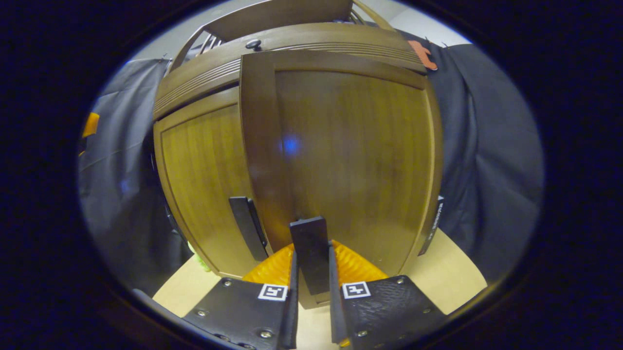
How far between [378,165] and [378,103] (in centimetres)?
6.5

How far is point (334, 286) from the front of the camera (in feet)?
0.215

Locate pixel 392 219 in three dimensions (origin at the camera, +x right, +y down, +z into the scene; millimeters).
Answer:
(95, 55, 162)

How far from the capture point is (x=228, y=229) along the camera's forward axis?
0.585 ft

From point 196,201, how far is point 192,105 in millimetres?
136

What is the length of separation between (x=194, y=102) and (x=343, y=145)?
170mm

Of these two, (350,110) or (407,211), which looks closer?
(350,110)

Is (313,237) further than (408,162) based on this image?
No

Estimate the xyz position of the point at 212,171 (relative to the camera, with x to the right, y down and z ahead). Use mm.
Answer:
(-109, -9, 146)

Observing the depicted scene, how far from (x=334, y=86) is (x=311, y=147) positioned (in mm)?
64

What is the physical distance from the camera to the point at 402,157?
5.39 inches

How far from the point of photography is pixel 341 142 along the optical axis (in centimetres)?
12.6

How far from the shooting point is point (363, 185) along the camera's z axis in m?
0.141

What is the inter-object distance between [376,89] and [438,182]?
148 mm

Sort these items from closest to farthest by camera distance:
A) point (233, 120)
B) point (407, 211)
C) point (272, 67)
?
point (272, 67)
point (233, 120)
point (407, 211)

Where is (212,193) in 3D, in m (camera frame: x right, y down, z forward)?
(-0.117, 0.020, 0.156)

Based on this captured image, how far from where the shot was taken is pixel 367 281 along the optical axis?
0.202 feet

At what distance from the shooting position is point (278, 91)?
0.341ft

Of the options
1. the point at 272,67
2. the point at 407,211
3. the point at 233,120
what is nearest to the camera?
the point at 272,67

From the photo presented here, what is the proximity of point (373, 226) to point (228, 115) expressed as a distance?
0.670ft

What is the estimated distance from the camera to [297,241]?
4.32 inches

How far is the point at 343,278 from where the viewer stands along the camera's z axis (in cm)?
7.4
